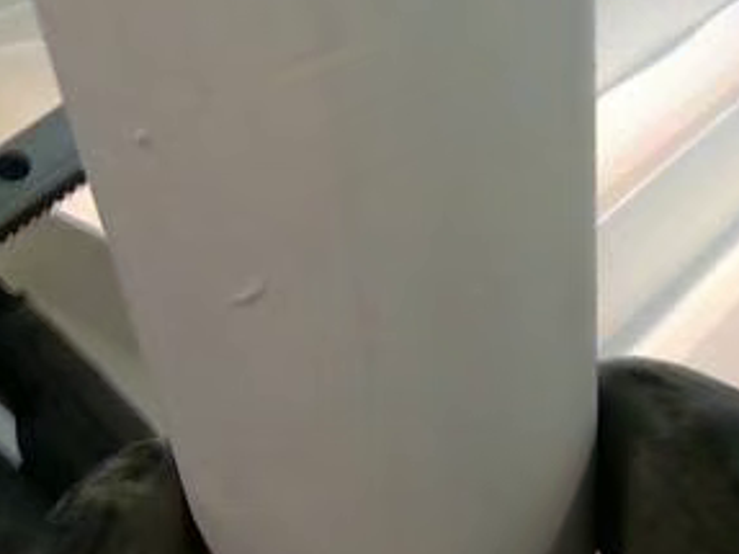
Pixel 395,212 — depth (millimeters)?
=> 66 mm
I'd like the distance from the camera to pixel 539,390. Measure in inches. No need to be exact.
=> 3 in
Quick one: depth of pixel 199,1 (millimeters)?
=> 63 mm
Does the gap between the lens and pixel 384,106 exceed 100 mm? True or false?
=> false
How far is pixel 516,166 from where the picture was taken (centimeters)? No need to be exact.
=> 7 cm
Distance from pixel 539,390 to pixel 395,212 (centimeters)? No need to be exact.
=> 2 cm
